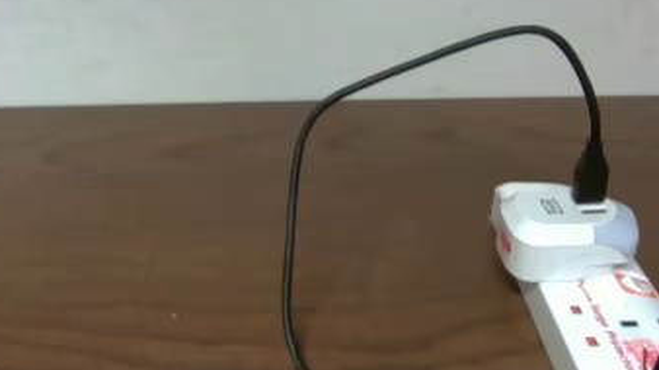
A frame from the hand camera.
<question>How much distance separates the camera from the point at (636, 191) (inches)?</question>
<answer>18</answer>
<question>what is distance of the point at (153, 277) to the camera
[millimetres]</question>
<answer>383</answer>
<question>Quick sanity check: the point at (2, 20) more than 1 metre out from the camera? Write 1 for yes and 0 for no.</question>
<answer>0</answer>
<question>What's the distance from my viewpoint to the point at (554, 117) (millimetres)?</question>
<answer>558</answer>
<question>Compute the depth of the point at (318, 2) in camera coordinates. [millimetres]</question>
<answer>569</answer>
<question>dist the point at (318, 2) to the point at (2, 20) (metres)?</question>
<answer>0.29</answer>
